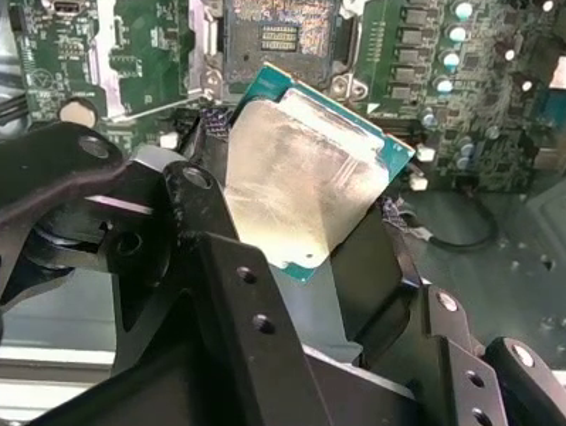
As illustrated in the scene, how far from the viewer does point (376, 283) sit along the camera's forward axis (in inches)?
5.25

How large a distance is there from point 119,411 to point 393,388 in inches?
1.86

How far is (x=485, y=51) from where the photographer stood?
0.308 metres

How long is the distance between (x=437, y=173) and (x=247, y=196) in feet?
0.757

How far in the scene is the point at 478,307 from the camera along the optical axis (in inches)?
10.99

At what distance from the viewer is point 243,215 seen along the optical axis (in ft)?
0.487

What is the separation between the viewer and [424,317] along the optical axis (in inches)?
4.42

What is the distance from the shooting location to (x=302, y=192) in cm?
14.5

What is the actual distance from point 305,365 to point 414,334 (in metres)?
0.041

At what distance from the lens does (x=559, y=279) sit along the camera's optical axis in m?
0.272

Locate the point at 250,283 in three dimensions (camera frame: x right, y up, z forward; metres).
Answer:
(-0.005, -0.011, 0.088)

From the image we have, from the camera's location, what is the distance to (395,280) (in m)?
0.127

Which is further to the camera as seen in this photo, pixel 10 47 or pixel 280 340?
pixel 10 47

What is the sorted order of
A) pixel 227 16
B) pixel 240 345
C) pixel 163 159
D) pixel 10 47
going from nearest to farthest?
pixel 240 345 < pixel 163 159 < pixel 227 16 < pixel 10 47

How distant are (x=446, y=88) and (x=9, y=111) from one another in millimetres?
255

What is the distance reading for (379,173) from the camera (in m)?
0.144

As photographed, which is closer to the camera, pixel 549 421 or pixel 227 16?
pixel 549 421

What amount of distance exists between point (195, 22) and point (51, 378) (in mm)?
182

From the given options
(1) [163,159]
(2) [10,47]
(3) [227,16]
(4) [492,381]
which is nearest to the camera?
(4) [492,381]

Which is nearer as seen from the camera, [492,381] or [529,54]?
[492,381]

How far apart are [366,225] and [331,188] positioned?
14 millimetres

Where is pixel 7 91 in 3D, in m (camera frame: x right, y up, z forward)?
(-0.166, 0.073, 0.331)

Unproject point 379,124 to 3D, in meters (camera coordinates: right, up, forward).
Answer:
(0.055, 0.051, 0.329)
